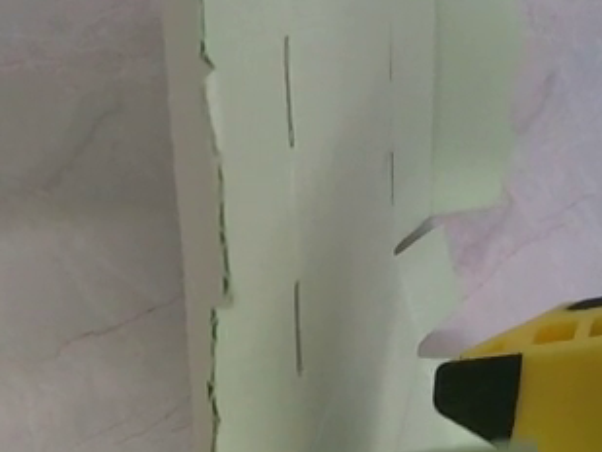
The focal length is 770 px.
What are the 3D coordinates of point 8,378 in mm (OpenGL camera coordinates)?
(-77, -40, -193)

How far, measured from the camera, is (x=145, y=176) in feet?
0.775

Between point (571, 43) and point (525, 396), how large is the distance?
31.8cm

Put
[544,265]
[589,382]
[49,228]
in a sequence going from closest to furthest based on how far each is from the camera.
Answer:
1. [589,382]
2. [49,228]
3. [544,265]

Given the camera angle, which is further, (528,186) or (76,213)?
(528,186)

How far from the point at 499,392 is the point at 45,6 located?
16.7 centimetres

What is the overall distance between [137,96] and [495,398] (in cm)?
13.8

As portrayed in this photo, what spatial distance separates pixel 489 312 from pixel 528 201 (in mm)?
71

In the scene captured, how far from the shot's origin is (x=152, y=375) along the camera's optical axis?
224 millimetres

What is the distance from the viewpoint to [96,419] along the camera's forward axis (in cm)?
20.8

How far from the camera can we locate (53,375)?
202 millimetres

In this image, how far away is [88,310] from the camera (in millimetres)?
214

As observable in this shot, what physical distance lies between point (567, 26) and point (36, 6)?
1.103 feet

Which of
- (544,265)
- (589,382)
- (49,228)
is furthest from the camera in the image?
(544,265)

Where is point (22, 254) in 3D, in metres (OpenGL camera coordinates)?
(-0.077, -0.008, -0.203)

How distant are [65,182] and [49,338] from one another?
4.6cm

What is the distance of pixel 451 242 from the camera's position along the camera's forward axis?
13.32 inches

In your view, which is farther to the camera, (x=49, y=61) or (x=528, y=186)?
(x=528, y=186)

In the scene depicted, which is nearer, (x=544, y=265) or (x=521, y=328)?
(x=521, y=328)

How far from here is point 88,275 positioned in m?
0.216

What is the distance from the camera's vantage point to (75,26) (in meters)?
0.229

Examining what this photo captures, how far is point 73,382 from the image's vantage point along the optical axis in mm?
206

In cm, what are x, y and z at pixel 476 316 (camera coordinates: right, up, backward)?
(7.5, -3.9, -34.3)
